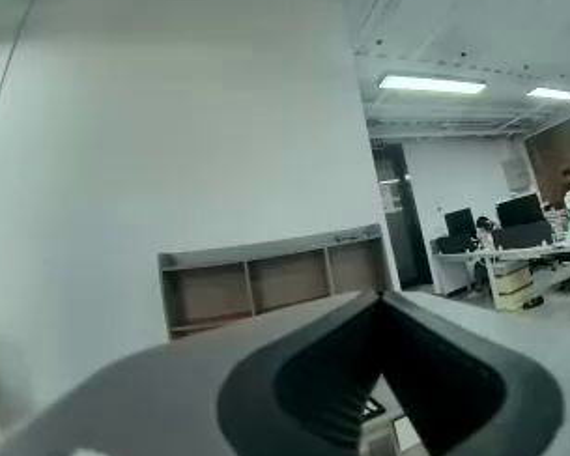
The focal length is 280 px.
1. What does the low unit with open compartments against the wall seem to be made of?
Wood or wood-like board
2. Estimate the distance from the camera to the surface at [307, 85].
About 1.31 metres.
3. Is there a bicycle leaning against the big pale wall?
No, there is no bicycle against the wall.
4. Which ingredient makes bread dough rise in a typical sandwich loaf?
Yeast
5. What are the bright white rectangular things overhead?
Ceiling lights
